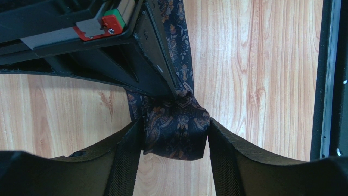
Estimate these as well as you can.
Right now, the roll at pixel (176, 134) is two centimetres from the gripper tips.
